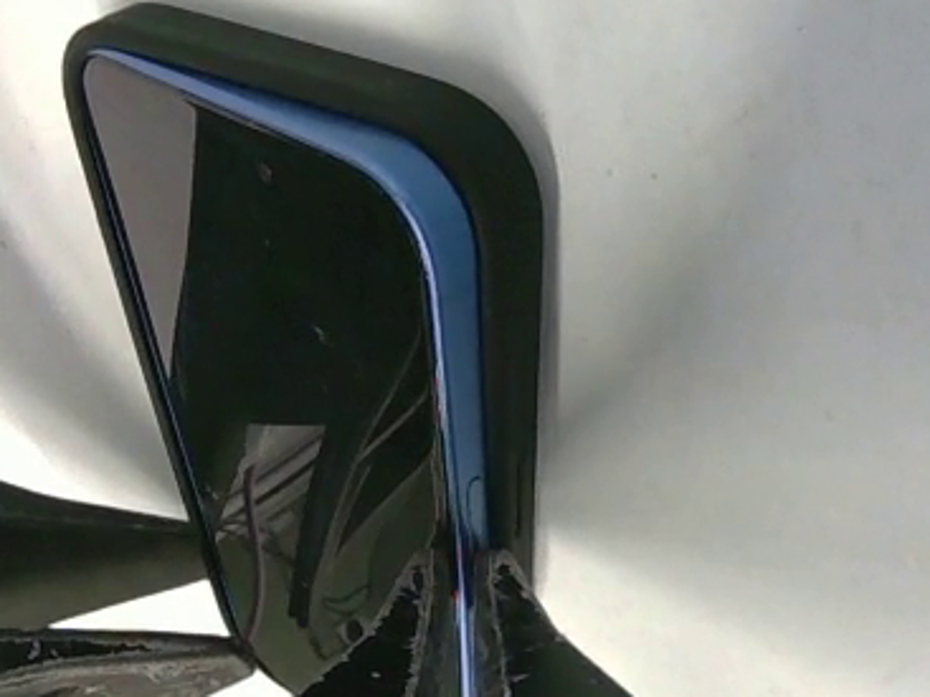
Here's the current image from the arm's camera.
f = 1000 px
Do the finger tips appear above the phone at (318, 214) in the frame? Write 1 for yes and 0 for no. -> 0
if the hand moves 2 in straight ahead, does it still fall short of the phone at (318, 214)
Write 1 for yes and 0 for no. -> 0
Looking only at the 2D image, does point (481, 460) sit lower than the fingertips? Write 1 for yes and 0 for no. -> 0
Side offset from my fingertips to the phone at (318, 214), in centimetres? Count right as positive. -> -1.9
